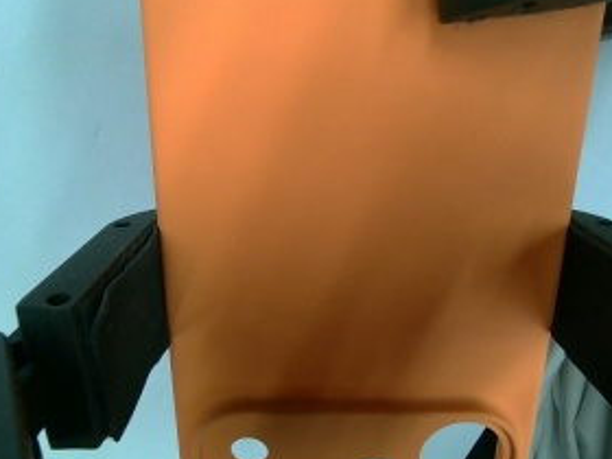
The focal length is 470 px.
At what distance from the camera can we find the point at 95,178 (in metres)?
0.154

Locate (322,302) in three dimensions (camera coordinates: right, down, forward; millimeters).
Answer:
(3, 13, 82)

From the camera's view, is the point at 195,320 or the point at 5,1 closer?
the point at 195,320

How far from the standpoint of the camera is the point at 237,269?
3.20 inches

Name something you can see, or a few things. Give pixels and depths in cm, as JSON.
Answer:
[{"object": "case", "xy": [361, 193], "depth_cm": 7.7}]

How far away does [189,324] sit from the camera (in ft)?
0.276

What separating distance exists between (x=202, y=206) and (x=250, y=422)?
4.1 centimetres

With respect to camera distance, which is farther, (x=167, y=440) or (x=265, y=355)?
(x=167, y=440)

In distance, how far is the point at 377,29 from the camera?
70 millimetres

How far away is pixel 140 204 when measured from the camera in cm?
15.9

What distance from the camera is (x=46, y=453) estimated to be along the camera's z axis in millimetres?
181

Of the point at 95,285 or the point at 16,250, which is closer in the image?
the point at 95,285

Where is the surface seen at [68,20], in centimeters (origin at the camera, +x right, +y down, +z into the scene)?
(-6.8, -6.0, 13.9)

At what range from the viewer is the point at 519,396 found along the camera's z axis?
86 millimetres

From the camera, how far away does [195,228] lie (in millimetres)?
80

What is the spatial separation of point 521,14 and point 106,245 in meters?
0.072

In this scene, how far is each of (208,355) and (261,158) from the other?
0.037 m
